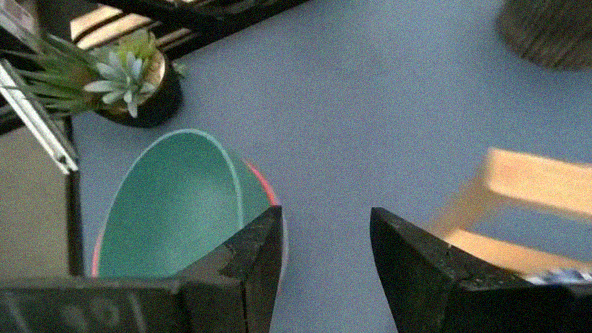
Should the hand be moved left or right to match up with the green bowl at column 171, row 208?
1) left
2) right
1
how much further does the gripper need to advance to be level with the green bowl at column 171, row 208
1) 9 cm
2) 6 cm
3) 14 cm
3
